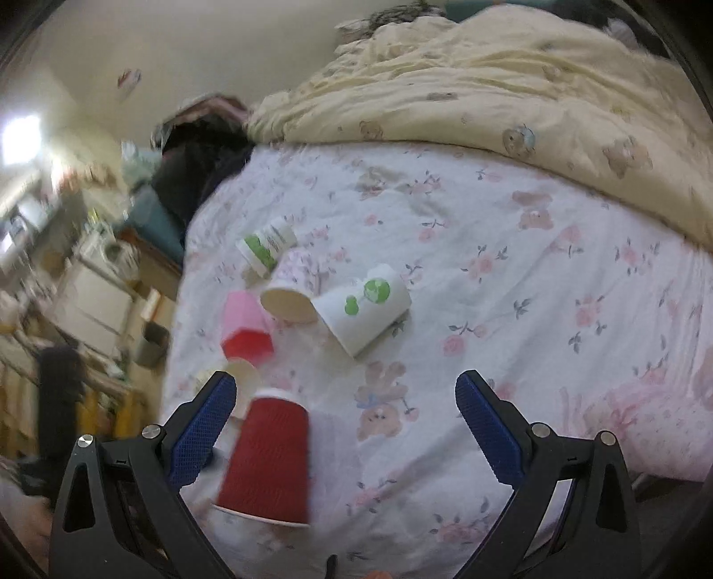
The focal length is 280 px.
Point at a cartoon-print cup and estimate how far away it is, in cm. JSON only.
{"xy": [357, 312], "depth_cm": 24.2}
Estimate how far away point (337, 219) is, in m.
0.422
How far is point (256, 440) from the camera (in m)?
0.207
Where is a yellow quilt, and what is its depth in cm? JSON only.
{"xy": [434, 87], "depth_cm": 37.6}
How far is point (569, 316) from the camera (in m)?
0.181
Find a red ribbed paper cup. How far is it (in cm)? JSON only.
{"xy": [266, 485], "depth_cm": 17.6}
